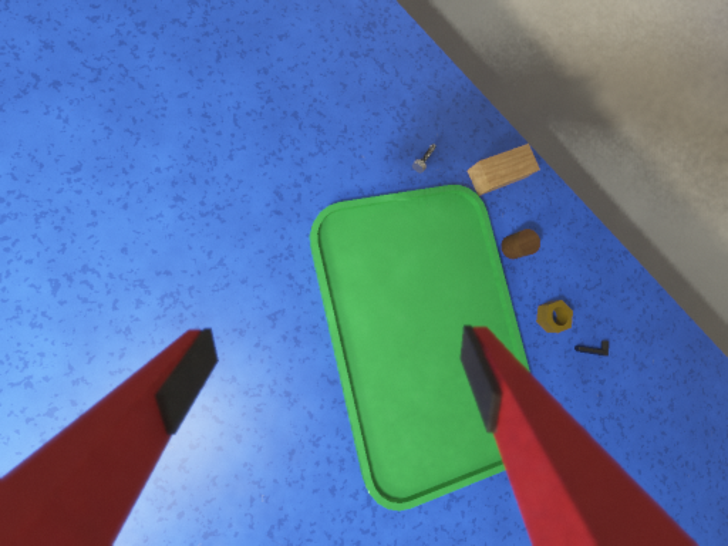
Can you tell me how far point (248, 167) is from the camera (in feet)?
1.206

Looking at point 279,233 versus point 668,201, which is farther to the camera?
point 668,201

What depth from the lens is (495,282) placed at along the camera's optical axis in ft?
1.358

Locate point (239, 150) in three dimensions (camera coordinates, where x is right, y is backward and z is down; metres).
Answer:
(-0.122, -0.368, -0.120)

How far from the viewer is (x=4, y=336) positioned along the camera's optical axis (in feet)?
0.990

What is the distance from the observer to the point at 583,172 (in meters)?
0.731

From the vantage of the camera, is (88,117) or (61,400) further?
(88,117)

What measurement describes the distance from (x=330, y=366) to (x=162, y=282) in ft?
0.557

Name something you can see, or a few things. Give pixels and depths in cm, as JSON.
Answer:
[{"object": "bolt", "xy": [421, 162], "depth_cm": 39.9}, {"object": "cylinder", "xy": [521, 243], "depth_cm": 39.7}, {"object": "block", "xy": [502, 169], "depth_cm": 40.9}, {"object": "nut", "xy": [560, 314], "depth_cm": 42.4}, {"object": "tray", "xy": [410, 334], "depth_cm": 38.2}, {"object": "hex key", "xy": [593, 349], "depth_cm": 42.9}]

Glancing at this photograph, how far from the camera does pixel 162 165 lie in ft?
1.144

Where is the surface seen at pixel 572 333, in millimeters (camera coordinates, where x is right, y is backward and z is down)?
(239, -433, 69)

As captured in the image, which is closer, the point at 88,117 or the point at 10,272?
the point at 10,272

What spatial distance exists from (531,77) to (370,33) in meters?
0.383

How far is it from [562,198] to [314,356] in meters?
0.347

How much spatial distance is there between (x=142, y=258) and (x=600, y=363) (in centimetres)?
49.6

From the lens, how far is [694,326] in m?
0.479

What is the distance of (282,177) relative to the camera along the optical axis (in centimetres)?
37.5

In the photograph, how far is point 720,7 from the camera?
442mm
